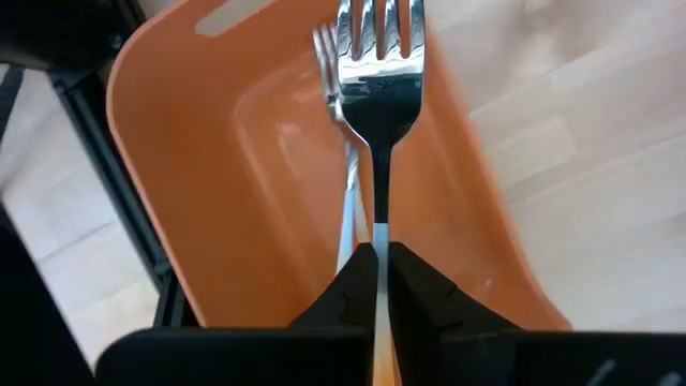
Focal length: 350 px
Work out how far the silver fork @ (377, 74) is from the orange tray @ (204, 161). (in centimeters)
13.4
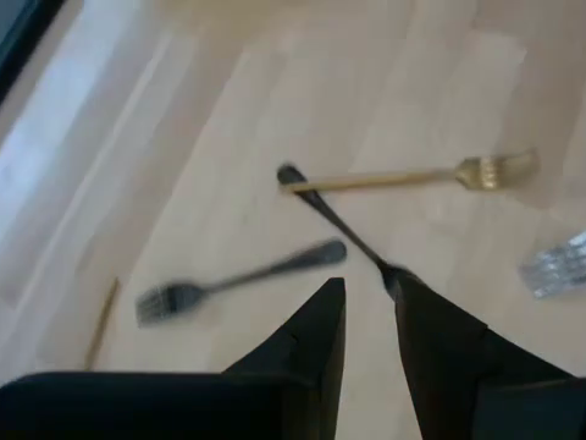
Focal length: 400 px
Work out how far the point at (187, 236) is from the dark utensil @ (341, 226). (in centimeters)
12.8
